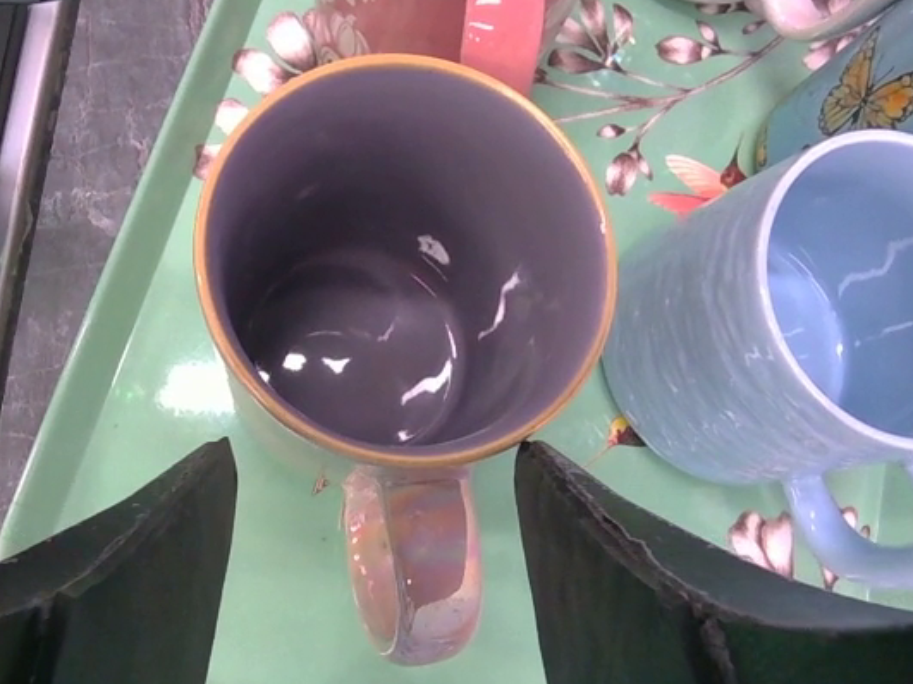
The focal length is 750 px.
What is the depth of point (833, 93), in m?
0.254
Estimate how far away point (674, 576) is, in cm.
7.9
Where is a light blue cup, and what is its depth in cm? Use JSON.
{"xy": [827, 342], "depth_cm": 28.1}
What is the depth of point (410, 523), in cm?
16.4
